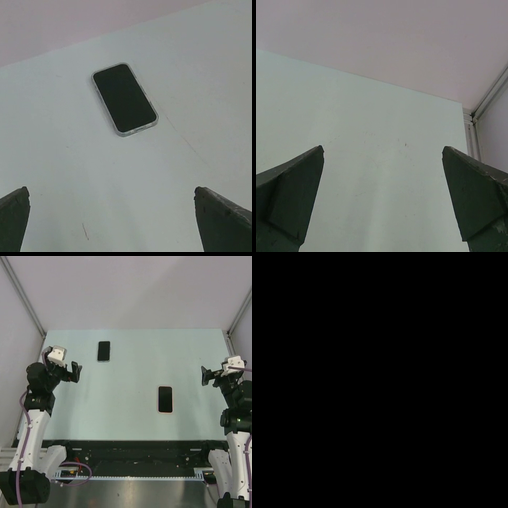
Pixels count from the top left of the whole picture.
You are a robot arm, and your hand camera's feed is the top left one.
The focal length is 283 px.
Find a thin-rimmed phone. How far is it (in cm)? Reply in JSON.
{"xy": [125, 98], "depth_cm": 49.6}
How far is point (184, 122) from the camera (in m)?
0.468
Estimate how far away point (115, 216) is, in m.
0.402
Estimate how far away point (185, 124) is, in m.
0.466
